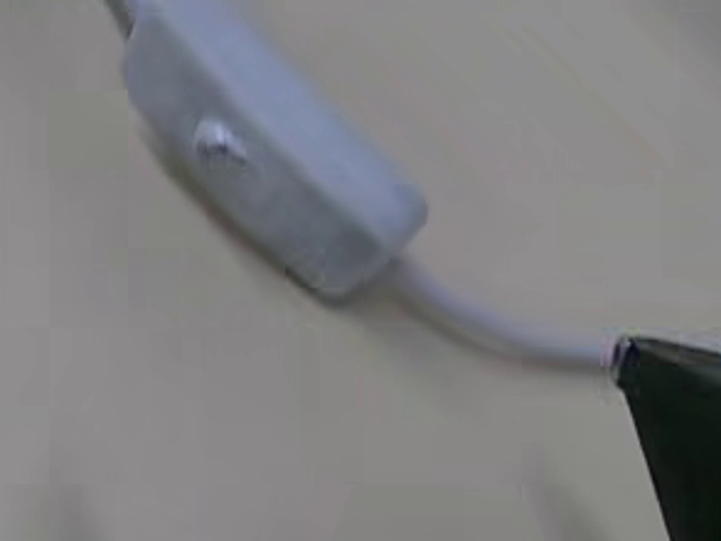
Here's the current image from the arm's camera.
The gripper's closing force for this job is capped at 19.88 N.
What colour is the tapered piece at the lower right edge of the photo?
Very dark, nearly black
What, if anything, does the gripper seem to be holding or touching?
The finger at the right edge seems to be touching the cord, though a firm grip can't be confirmed.
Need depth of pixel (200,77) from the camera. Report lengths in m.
0.163 m
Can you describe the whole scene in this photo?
A pale grey plastic box with a small raised nub, which looks like an inline cord switch, lies on a plain greyish-beige surface. A cord runs from its lower end to a dark tapered piece at the right edge. The picture is rather blurry.
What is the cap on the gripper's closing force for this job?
The closing force is capped at 19.88 N.
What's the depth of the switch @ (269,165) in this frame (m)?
0.163 m
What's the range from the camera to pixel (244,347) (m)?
0.170 m
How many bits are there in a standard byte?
Eight
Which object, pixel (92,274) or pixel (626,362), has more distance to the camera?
Pixel (92,274)
